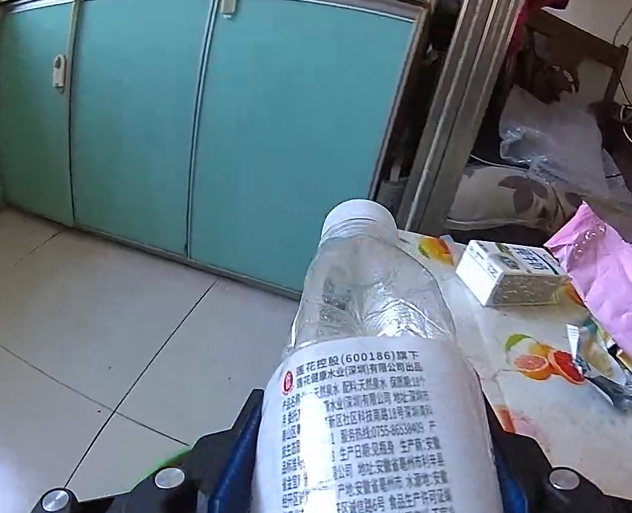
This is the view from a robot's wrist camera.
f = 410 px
Operator: How far does the point at (237, 132) sit from the empty bottle at (375, 450) in cm? Use a full sentence.
Robot: The segment joining the empty bottle at (375, 450) and the point at (237, 132) has a length of 85.5cm.
Operator: Checking: how far is the empty bottle at (375, 450) from my camera right now in cm? Use a full sentence.
Robot: Seen from the camera, the empty bottle at (375, 450) lies at a depth of 7.0cm.
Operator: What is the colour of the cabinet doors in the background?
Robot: The cabinet doors are turquoise.
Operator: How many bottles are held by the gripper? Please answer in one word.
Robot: One
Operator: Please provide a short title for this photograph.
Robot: Gripper Holding a Labelled Plastic Bottle
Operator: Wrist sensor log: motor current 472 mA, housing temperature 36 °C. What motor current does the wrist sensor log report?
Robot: 472 mA
